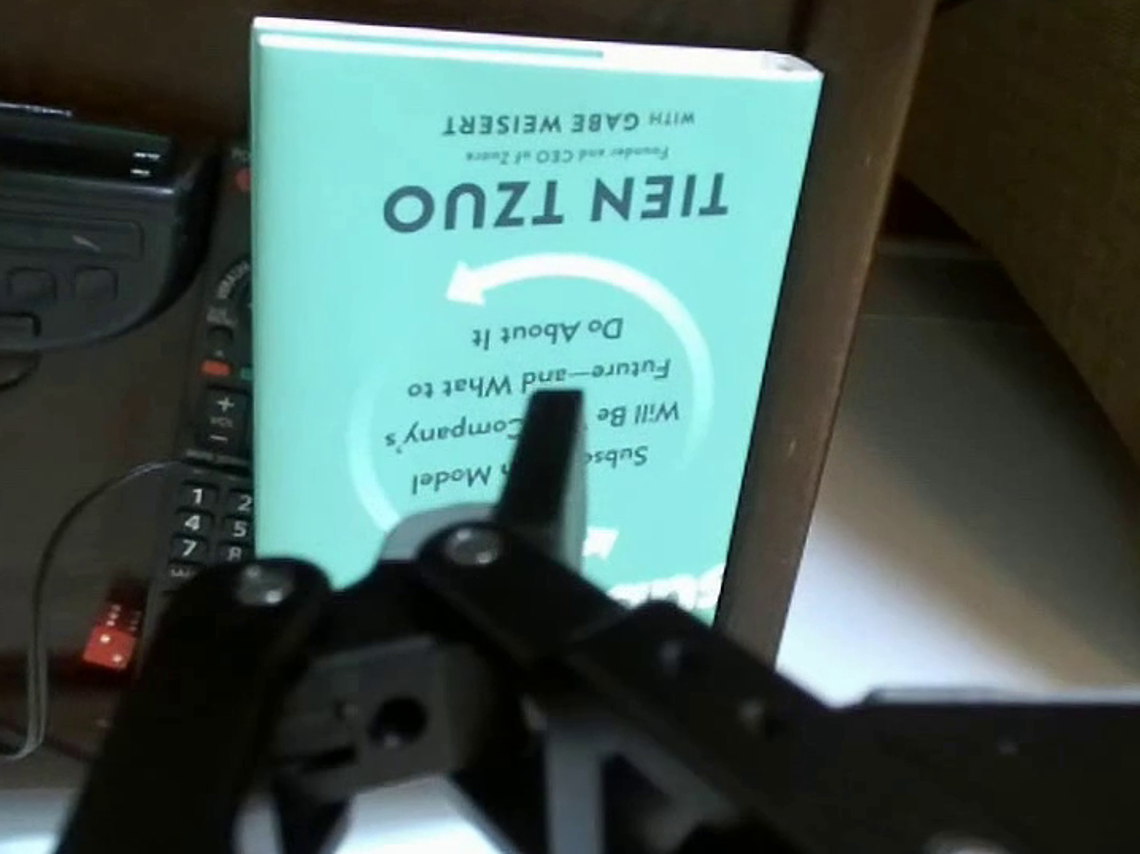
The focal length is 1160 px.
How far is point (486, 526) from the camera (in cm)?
11.8
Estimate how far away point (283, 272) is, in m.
0.314
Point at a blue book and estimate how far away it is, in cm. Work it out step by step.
Location: (526, 192)
Edge pixels: (253, 300), (768, 336)
Size in the image = sqrt((768 - 253)^2 + (336 - 300)^2) = 516 px
Real size ≈ 15.6 cm
Depth = focal length * real size / size in the image = 1160 * 15.6 / 516 = 35.1 cm
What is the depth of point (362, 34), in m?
0.303
